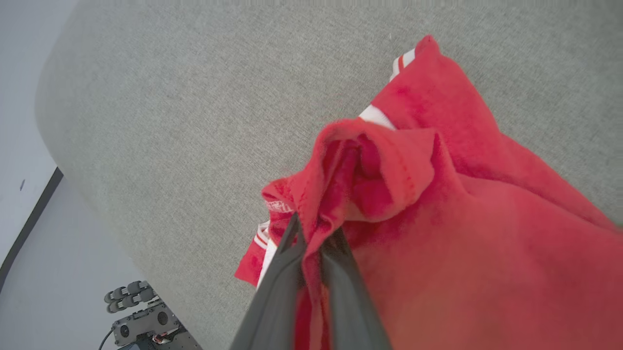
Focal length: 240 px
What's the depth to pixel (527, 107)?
The camera is 14.4 centimeters from pixel (527, 107).
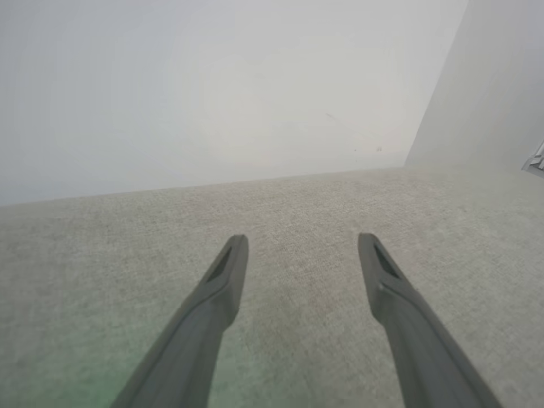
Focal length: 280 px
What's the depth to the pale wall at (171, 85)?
The camera is 33.1 centimeters from the pale wall at (171, 85).
